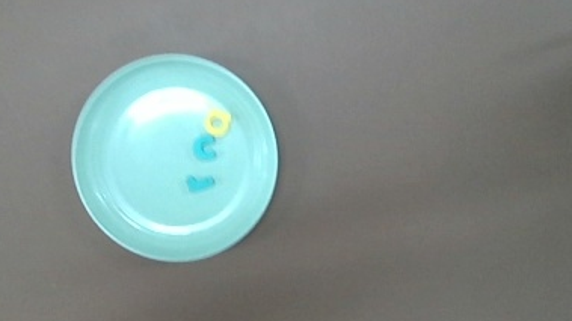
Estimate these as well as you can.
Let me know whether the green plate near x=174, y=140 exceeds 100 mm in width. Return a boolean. true
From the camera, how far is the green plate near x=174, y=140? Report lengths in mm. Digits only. 578
